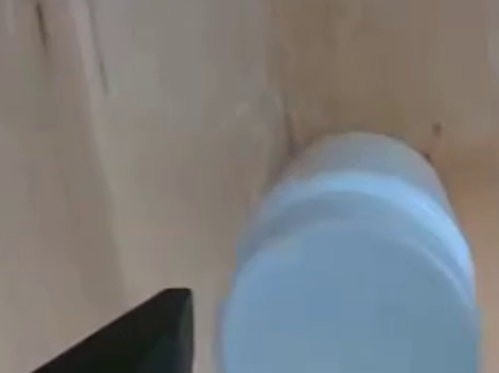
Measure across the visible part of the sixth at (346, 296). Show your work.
Actual size ≈ 3.4 cm
Edge pixels: (237, 264), (481, 337)
Size in the image = √((481 - 237)² + (337 - 264)²) = 255 px
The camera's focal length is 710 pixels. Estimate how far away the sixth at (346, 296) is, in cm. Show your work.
Depth = focal length · actual size / size in the image = 710 · 3.4 / 255 = 9.5 cm
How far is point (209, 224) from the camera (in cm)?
16.9
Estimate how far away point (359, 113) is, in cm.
15.9
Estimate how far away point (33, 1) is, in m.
0.162
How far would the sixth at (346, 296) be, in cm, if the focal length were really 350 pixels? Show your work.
Depth = focal length · actual size / size in the image = 350 · 3.4 / 255 = 4.7 cm
